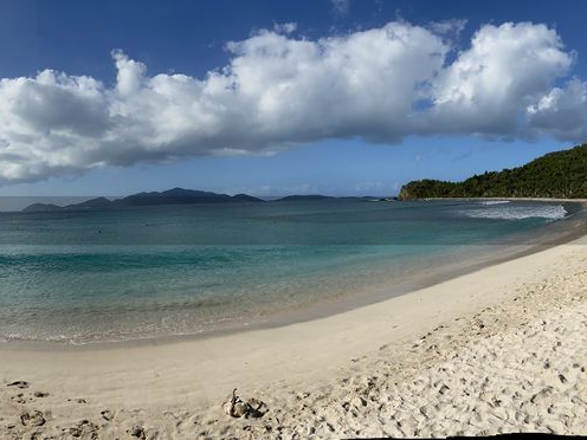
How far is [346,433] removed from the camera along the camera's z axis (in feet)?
24.9

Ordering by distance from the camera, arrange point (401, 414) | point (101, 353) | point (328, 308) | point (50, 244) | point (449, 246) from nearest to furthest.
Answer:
point (401, 414) → point (101, 353) → point (328, 308) → point (449, 246) → point (50, 244)

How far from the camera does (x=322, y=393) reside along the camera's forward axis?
9.22 m

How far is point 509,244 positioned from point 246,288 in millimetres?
20382

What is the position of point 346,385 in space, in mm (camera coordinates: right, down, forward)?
(695, 2593, 9559)

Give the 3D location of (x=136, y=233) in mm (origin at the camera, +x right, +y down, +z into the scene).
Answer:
(-17342, 1516, 60824)

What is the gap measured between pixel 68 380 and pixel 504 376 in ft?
22.2

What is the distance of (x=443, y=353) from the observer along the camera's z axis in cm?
1101

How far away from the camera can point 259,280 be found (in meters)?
22.3

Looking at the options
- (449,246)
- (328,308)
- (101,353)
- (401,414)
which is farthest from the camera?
(449,246)

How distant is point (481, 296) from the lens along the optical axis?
1719 centimetres

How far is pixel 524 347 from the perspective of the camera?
10.8m

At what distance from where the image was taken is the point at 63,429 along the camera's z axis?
7455 mm

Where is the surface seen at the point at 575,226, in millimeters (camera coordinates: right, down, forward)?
(19807, 488, 51065)

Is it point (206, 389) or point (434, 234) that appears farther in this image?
point (434, 234)

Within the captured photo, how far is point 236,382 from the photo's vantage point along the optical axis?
9709 millimetres

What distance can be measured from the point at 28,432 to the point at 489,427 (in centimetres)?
584

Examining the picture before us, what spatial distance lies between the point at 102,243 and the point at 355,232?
22116 millimetres

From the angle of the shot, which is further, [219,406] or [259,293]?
[259,293]

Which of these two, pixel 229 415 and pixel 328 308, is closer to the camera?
pixel 229 415

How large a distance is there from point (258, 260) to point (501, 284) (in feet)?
43.2

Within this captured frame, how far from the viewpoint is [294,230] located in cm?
6066

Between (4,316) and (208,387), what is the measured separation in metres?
8.78
